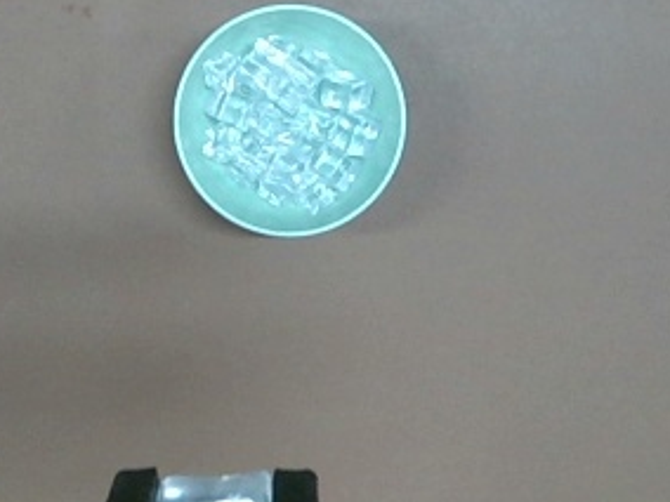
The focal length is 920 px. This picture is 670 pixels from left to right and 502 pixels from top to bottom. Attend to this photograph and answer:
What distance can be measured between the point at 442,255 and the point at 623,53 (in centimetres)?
17.1

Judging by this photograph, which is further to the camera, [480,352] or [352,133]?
[480,352]

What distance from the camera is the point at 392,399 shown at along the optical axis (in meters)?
0.613

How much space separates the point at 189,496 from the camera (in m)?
0.152

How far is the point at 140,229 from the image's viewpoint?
0.581m

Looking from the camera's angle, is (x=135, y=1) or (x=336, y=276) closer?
(x=135, y=1)

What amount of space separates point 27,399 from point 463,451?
291 mm

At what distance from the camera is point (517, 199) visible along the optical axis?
23.35 inches

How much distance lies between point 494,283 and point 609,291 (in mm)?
76

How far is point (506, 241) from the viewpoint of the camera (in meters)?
0.598

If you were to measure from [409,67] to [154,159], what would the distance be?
0.171 metres

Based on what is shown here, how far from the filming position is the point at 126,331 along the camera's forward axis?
1.944 ft

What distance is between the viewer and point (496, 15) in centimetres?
57.0

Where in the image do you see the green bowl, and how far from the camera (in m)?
[291,123], 0.554 m

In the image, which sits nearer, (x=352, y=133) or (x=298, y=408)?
(x=352, y=133)

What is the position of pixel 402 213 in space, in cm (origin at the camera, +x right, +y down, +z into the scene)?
(4.2, -2.5, 59.0)

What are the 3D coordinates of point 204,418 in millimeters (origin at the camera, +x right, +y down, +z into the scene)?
(-87, 110, 607)

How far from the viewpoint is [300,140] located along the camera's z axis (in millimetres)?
556
